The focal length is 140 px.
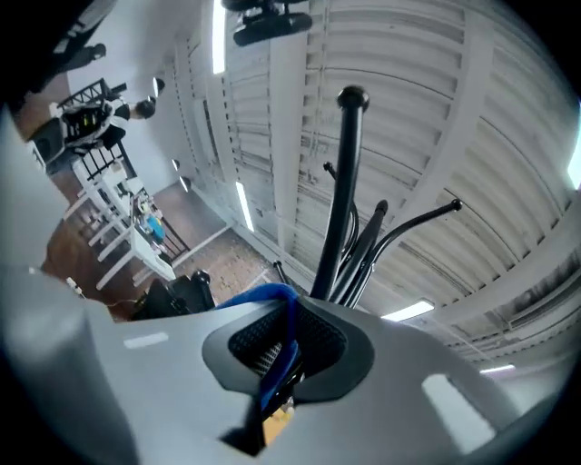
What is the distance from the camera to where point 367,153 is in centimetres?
122.8

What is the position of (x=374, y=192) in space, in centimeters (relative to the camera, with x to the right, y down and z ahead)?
(94.2, -43.1, 142.7)

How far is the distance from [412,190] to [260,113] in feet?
7.459

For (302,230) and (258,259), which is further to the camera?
(258,259)

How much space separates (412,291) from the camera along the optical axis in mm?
1727

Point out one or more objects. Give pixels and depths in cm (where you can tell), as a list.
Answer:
- pole [339, 190]: 8.6 cm
- cloth [284, 360]

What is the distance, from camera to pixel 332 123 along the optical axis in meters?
1.252

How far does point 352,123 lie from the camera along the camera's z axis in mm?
72

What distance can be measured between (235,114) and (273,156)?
1.506m

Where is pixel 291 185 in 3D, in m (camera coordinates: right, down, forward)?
(-0.015, -0.688, 2.065)

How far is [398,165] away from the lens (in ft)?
3.552

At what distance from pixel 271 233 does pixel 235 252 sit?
1.133 meters

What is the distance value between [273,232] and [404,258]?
2.902 meters

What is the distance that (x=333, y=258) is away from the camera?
99mm

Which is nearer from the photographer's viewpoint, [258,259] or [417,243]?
[417,243]

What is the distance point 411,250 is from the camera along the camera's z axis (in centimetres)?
144.3

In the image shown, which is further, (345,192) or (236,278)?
(236,278)

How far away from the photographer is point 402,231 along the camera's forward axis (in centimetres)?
20.4
